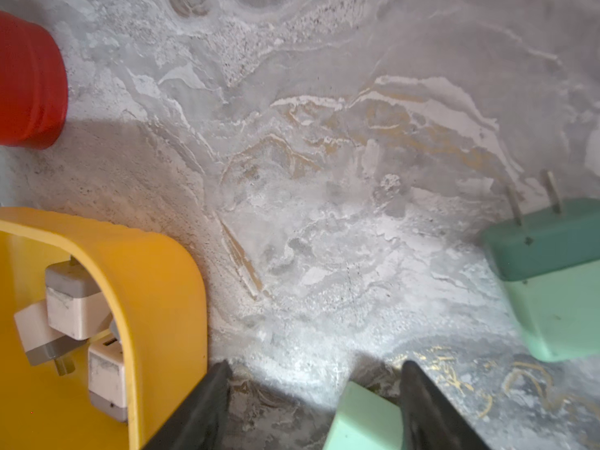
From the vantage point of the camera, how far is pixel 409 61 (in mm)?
123

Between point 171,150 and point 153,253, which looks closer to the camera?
point 153,253

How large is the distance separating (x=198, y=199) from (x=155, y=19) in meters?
0.108

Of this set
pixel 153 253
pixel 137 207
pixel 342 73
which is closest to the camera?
pixel 342 73

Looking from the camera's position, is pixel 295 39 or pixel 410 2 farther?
pixel 295 39

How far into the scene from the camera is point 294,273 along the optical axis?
0.162 meters

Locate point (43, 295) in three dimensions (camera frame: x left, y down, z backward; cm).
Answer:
(23.3, 6.0, -26.9)

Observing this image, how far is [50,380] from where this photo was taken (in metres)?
0.248

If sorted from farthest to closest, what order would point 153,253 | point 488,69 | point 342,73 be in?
point 153,253 > point 342,73 > point 488,69

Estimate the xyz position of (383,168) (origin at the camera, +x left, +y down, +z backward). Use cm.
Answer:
(-4.1, -2.6, -13.4)

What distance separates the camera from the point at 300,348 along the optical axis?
0.549 feet

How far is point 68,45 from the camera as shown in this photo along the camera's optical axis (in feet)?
0.696

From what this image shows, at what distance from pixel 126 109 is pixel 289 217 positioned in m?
0.140

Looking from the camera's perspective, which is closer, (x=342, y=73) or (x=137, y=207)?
(x=342, y=73)

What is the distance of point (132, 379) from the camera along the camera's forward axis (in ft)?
0.418

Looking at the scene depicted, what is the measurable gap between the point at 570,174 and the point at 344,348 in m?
0.130

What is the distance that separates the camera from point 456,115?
4.63 inches

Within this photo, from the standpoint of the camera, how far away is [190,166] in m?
0.182

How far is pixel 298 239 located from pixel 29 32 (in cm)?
23.0

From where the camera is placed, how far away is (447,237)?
4.96 inches

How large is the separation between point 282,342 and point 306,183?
0.092 meters

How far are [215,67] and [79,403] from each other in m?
0.263

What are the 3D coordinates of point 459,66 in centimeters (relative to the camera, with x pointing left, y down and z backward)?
(-7.0, -6.5, -11.5)
